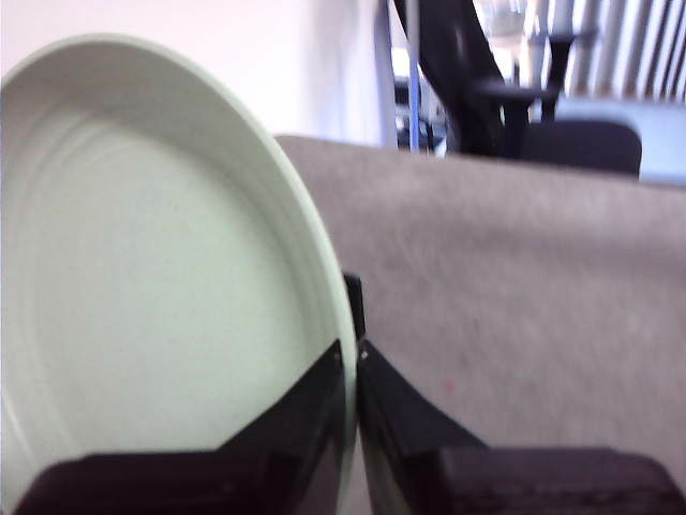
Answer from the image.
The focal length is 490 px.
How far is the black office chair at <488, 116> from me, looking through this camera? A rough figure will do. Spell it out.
One thousand four hundred forty-three millimetres.
